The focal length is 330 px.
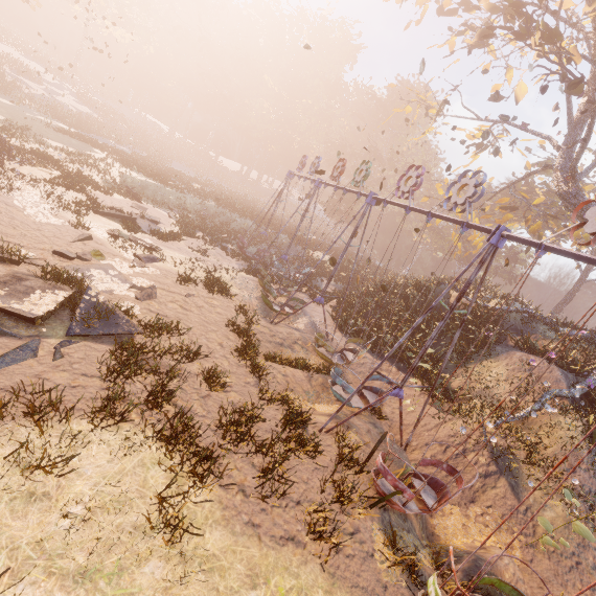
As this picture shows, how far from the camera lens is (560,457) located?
1057 cm

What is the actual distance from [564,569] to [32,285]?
15.2 m

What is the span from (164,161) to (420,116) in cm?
4137

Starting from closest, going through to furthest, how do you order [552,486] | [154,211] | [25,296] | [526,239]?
[526,239] → [25,296] → [552,486] → [154,211]

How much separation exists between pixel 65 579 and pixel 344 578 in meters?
3.93

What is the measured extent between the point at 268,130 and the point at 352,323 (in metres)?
67.4

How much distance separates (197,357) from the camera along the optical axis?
348 inches

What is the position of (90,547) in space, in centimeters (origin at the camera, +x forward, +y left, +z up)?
(407, 265, -317)

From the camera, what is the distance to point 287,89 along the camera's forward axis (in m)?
62.8

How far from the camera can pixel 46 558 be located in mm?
3775

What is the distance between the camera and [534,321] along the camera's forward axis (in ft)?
55.4

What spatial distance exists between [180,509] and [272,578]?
5.50 feet

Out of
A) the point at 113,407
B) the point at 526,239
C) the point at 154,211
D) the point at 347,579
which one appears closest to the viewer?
the point at 347,579

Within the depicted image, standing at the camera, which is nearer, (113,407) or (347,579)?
(347,579)

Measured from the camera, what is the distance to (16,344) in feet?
21.5

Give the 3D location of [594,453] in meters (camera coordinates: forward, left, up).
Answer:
(10.78, -9.49, -5.01)

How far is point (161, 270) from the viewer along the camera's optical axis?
44.6 ft

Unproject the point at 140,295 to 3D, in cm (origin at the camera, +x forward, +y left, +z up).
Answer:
(1061, 506, 7)

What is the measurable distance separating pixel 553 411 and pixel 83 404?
14.0 metres

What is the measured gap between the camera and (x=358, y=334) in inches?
657

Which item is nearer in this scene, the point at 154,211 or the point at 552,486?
the point at 552,486

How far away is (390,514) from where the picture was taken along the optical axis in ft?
24.0

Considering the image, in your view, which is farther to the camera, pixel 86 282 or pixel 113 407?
pixel 86 282
